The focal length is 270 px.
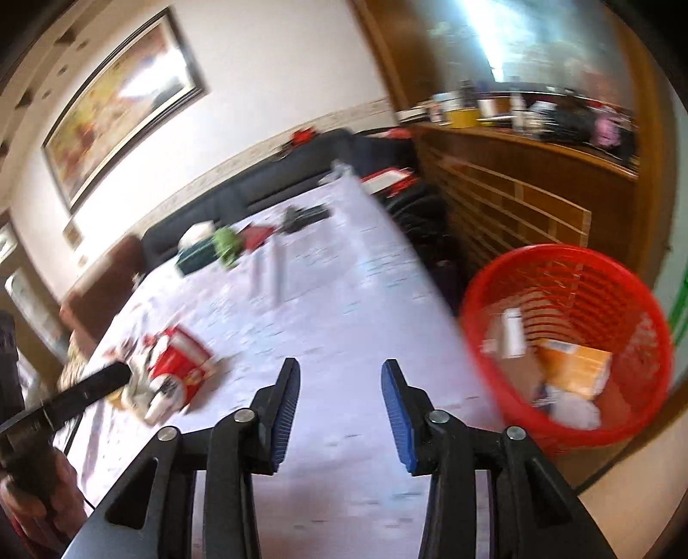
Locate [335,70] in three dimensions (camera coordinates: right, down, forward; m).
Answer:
(-0.027, -1.505, 1.275)

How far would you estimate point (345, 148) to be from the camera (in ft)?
4.623

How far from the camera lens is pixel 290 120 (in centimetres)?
147.8

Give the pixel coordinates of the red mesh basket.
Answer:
(572, 336)

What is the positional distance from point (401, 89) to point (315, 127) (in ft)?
2.337

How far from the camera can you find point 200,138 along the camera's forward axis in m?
1.456

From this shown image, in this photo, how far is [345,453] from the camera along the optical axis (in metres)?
0.183

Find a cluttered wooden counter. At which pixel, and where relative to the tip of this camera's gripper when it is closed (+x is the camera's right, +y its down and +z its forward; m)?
[516,172], offset (0.416, -0.329, 0.337)

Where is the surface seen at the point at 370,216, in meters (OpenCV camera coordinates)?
(0.058, -0.153, 0.484)

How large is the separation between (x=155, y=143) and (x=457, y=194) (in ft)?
6.801

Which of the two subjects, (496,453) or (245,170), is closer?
(496,453)

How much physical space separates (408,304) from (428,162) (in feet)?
3.386

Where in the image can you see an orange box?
[576, 370]

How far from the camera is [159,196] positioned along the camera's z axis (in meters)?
1.654

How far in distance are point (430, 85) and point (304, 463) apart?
59.35 inches

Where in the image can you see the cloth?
(336, 301)

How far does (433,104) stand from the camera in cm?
74.8

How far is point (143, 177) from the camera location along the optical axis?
1532 mm

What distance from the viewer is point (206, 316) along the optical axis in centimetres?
42.7

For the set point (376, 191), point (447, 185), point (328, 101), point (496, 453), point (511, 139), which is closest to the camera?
point (496, 453)

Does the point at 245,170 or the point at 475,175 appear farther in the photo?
the point at 245,170
